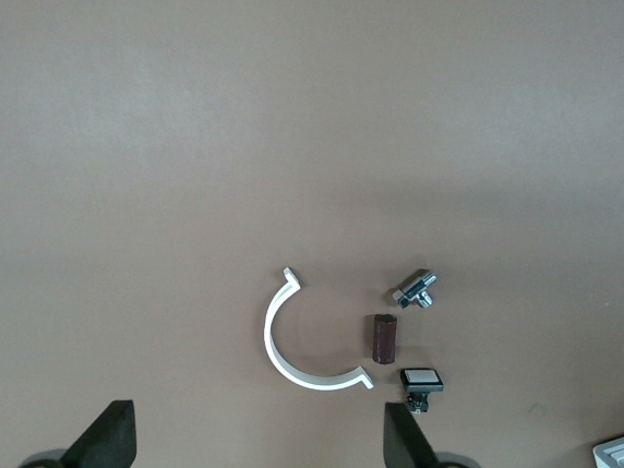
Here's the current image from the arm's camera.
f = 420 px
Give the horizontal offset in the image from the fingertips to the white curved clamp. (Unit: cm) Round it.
right by 10
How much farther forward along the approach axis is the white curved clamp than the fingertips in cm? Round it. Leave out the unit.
40
